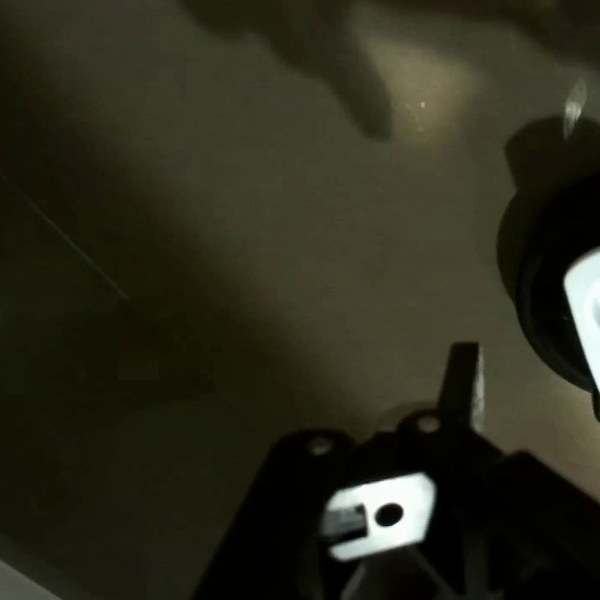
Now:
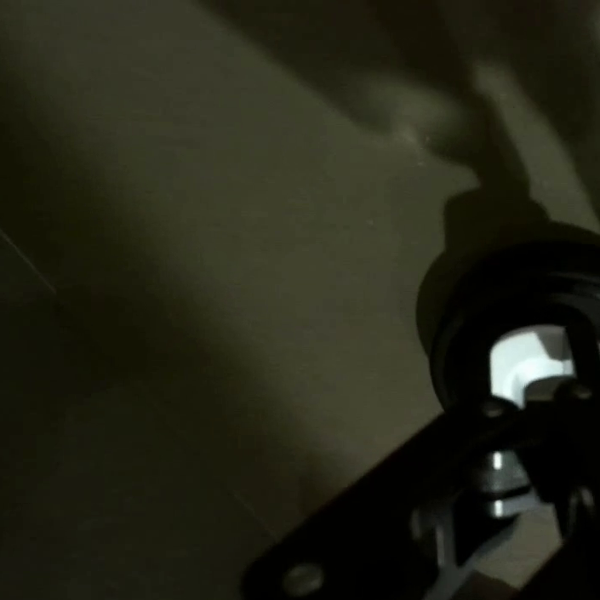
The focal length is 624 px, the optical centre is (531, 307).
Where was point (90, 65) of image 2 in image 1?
[114, 64]
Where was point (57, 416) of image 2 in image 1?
[119, 391]
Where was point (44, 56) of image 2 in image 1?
[74, 60]
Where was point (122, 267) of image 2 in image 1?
[163, 251]
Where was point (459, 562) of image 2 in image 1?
on the gripper
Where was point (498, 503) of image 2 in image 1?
on the gripper
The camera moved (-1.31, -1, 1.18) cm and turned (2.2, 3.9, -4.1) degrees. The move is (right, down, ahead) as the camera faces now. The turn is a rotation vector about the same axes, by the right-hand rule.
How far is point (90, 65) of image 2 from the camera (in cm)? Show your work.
Match in image 1: (114, 64)
Lens distortion: small
Without the rotation = (114, 64) rotated by (-2.2, -3.9, 4.1) degrees = (75, 49)
Disparity in y = 49 - 65 = -16 px
Pixels from centre = 49 - 307 = -258 px
Depth = (focal length · move down - pixels from centre · move ahead) / disparity = (624 · (-1) - (-258) · 1.18) / (-16) = (-624 - (-304.44)) / (-16) = -319.56 / (-16) = 20.0 cm
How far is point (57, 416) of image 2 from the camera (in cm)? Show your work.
Match in image 1: (119, 391)
Lens distortion: small
Without the rotation = (119, 391) rotated by (-2.2, -3.9, 4.1) degrees = (46, 387)
Disparity in y = 387 - 416 = -29 px
Pixels from centre = 387 - 307 = 80 px
Depth = (focal length · move down - pixels from centre · move ahead) / disparity = (624 · (-1) - 80 · 1.18) / (-29) = (-624 - 94.4) / (-29) = -718.4 / (-29) = 24.8 cm
